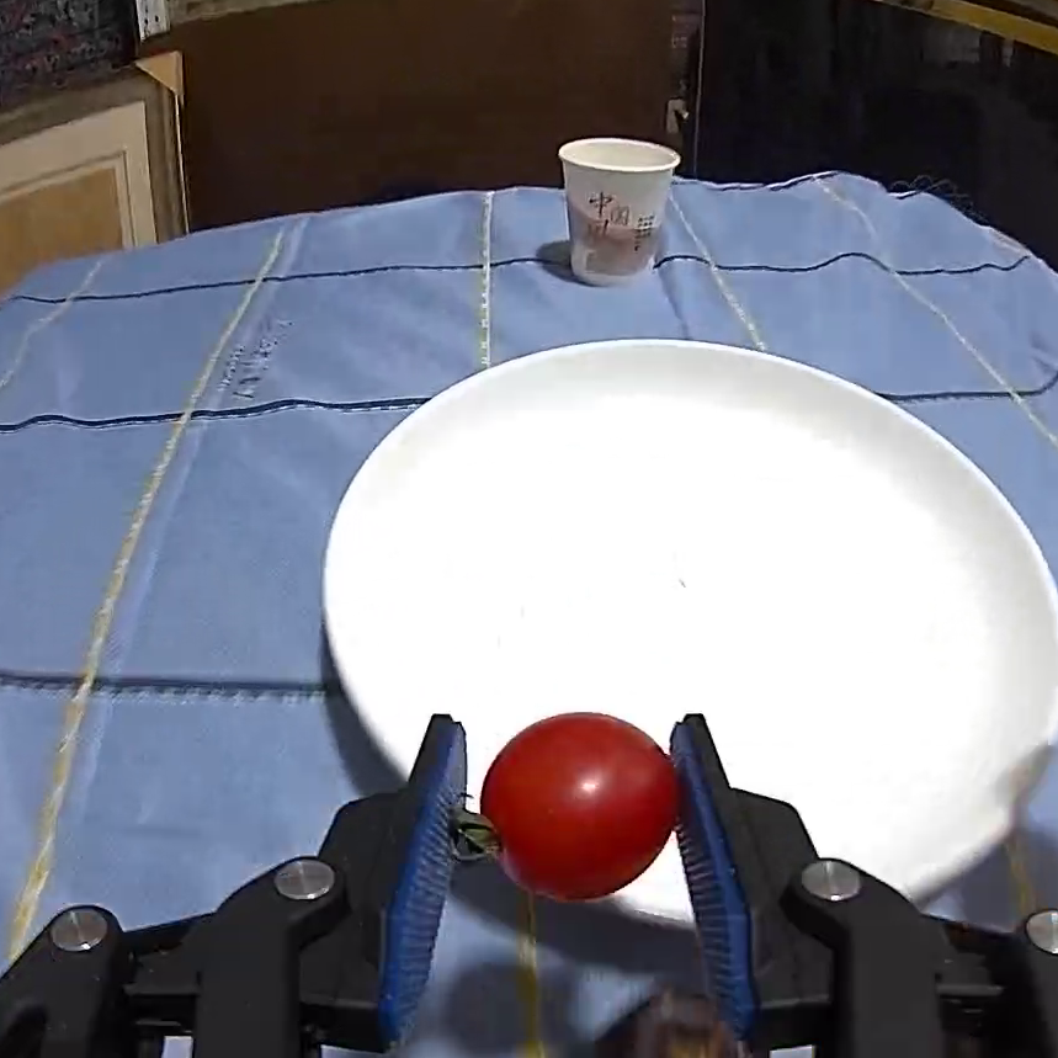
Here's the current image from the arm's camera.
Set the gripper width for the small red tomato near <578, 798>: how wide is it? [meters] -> 0.027m
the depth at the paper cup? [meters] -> 0.399m
